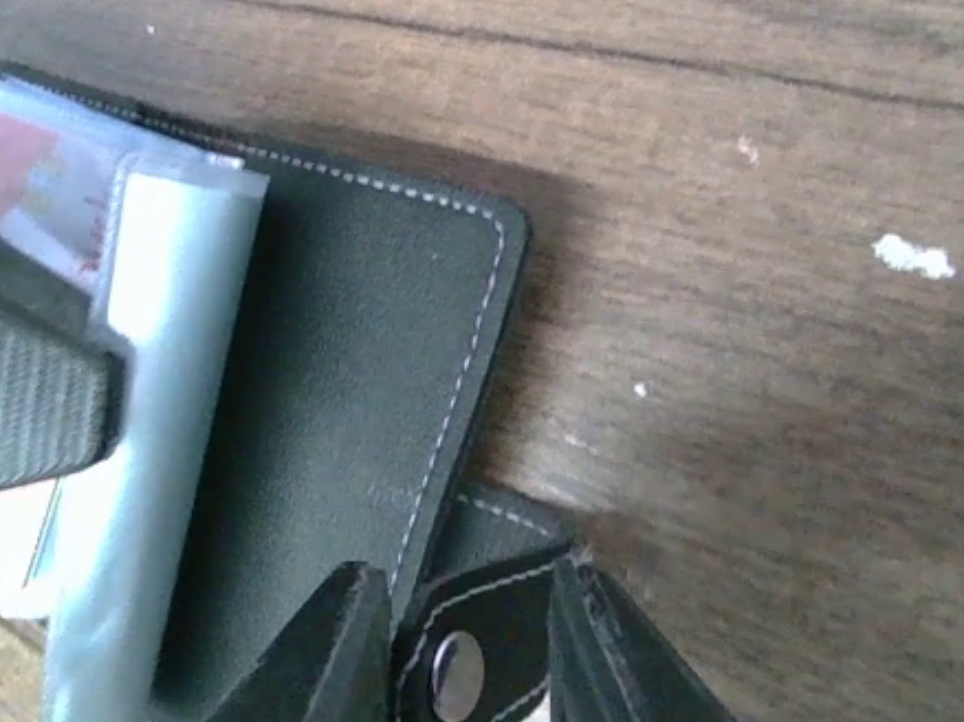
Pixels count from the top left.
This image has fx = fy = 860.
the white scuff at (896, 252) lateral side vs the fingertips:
right
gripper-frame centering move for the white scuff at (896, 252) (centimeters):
right: 5.4, then up: 3.2
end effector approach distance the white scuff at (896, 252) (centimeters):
3.1
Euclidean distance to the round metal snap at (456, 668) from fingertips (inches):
0.2
